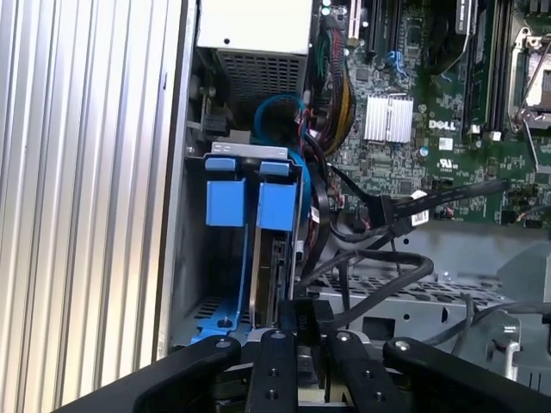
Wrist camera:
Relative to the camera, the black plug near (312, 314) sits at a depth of 150 mm.
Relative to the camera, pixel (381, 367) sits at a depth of 89 mm.
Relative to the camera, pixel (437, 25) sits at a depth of 286 mm.
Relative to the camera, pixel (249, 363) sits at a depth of 105 mm.
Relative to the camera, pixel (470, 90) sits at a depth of 319 mm.
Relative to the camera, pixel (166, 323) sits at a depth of 186 mm.
